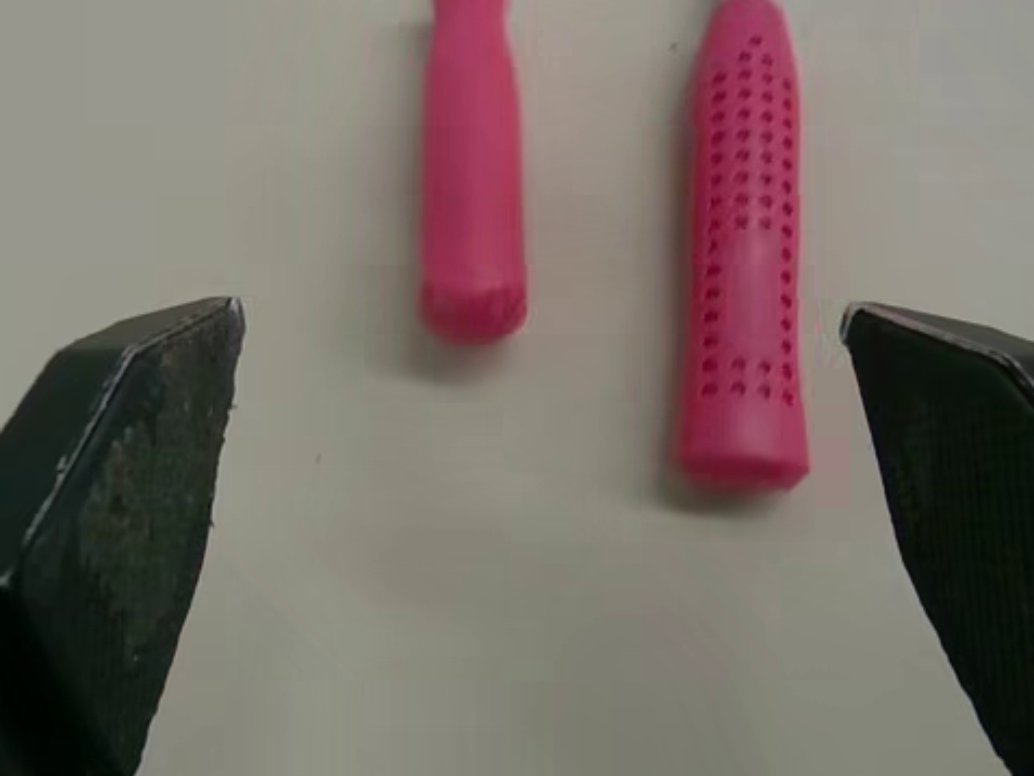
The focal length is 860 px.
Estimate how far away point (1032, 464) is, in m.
0.07
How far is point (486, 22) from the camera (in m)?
0.18
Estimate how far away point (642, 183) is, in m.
0.18
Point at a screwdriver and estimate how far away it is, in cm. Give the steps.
Pixel: (471, 141)
Endpoints: (425, 96), (517, 96)
Apparent size = 517 - 425 = 92 px
True size: about 1.9 cm
Depth = focal length * true size / apparent size = 860 * 1.9 / 92 = 17.8 cm
